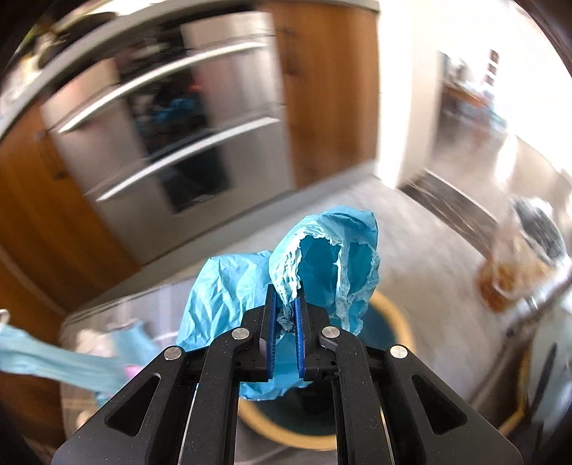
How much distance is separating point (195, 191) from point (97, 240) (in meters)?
0.35

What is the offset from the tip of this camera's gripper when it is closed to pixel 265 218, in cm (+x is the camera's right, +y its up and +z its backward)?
(-7.6, 10.0, -64.9)

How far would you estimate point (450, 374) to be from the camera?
1.197 feet

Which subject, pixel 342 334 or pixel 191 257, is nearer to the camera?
pixel 342 334

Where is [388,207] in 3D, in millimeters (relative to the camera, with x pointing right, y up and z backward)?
(405, 114, -807)

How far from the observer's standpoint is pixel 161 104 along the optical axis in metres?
0.38

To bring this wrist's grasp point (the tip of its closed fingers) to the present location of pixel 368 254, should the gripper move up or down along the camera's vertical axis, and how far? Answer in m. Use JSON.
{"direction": "up", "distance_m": 0.025}

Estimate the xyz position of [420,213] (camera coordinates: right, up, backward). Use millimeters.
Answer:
(534, 92, -762)

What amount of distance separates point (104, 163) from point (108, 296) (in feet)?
1.64

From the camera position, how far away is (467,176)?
2.941 feet

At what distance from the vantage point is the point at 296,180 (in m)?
0.74

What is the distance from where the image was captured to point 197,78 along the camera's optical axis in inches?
15.11

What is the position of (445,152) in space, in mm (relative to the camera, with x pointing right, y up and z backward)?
(1042, 547, -1085)

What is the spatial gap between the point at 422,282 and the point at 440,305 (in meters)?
0.10

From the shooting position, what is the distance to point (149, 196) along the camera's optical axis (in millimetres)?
503

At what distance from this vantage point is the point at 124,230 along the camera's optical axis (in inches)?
20.15

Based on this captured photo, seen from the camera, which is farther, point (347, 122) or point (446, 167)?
point (446, 167)

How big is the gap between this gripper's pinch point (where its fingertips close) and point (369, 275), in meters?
0.05

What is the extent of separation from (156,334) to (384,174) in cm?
99.9

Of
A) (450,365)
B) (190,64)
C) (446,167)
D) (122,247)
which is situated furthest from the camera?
(446,167)

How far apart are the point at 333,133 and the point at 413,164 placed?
1.505ft

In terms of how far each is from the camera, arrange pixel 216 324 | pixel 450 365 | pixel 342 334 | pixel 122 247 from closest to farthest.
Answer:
pixel 342 334, pixel 216 324, pixel 450 365, pixel 122 247

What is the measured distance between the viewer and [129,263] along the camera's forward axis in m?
0.58

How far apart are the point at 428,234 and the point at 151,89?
0.95 m

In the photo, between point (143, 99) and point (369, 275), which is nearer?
point (369, 275)

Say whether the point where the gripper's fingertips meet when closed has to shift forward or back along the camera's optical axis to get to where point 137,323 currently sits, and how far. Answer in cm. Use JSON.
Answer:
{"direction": "forward", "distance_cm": 21.9}

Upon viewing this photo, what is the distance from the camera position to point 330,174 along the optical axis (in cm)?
80.0
